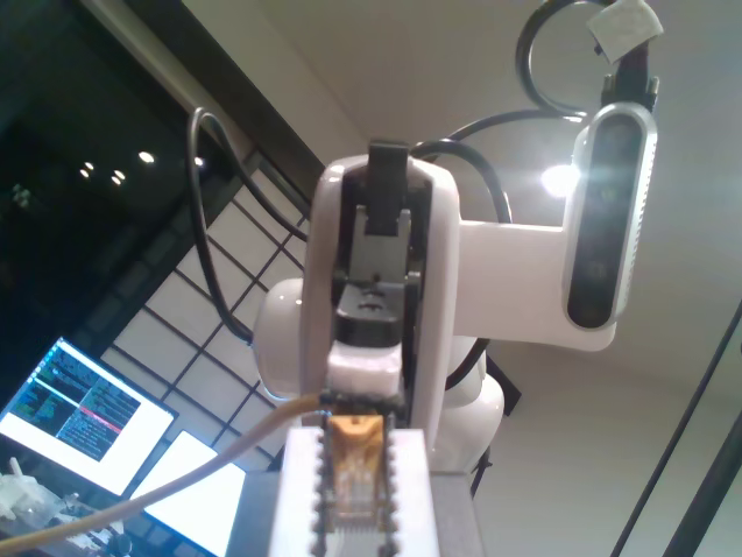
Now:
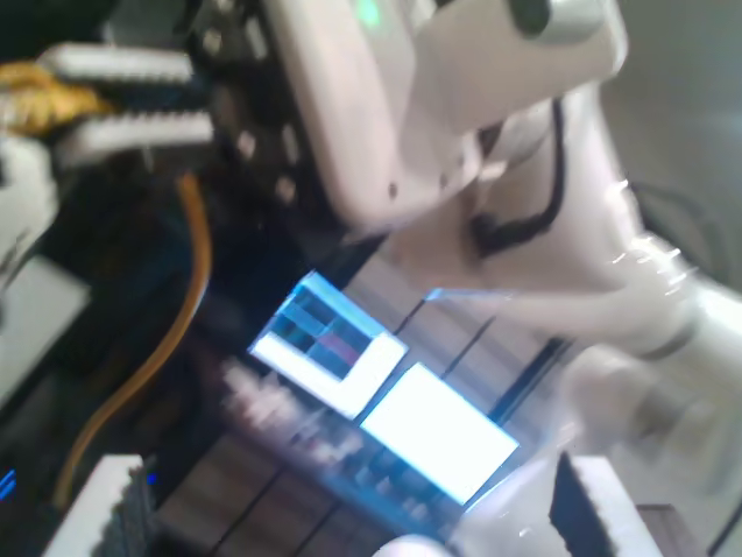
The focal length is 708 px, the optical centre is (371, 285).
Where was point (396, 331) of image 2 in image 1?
[162, 398]
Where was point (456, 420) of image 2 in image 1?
[231, 484]
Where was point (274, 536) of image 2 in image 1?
out of view
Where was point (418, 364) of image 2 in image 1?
[185, 432]
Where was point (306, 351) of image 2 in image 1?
[59, 428]
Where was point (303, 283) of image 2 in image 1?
[57, 349]
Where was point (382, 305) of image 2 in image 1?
[147, 371]
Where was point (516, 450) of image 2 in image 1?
hidden
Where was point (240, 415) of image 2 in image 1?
out of view
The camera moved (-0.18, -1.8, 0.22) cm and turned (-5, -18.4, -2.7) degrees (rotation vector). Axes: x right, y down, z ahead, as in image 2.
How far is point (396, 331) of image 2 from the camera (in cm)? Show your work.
Match in image 1: (162, 398)
Lens distortion: small
Corrected for the turn = (162, 398) rotated by (5, 18.4, 2.7) degrees = (393, 327)
Shift in y = 327 - 331 = -4 px, too small to triangulate
Depth ≈ 258.1 cm
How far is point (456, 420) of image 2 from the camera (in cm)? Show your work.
Match in image 1: (231, 484)
Lens distortion: small
Corrected for the turn = (231, 484) rotated by (5, 18.4, 2.7) degrees = (454, 415)
Shift in y = 415 - 420 = -5 px, too small to triangulate
Depth ≈ 258.6 cm
